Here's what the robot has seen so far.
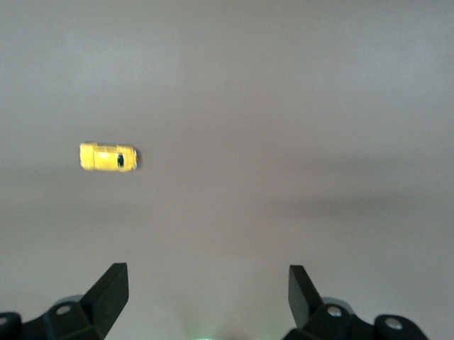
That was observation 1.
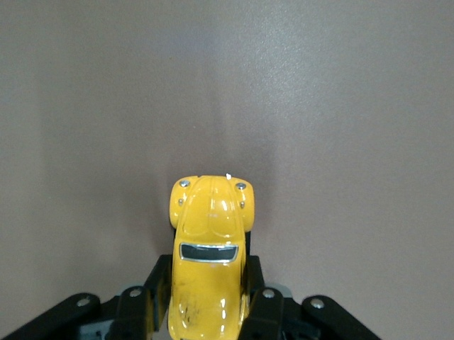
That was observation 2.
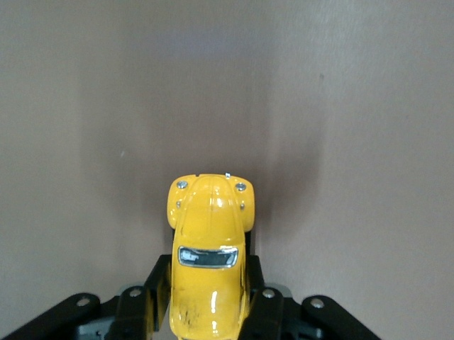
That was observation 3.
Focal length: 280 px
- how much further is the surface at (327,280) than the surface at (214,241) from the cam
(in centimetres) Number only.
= 3
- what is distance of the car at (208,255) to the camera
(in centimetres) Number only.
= 13
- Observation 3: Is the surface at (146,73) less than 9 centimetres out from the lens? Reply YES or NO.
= NO
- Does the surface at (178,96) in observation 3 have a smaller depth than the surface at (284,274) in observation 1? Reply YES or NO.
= YES
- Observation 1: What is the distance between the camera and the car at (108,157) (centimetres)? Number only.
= 50
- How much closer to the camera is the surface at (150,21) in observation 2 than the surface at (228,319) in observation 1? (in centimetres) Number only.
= 46
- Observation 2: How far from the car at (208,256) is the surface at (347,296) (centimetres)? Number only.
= 10
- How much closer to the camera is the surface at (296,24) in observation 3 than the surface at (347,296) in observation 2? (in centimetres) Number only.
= 2
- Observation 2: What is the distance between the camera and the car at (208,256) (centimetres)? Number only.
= 13
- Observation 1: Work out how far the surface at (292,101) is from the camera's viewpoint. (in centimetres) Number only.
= 49
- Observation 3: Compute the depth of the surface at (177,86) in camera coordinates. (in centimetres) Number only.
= 16
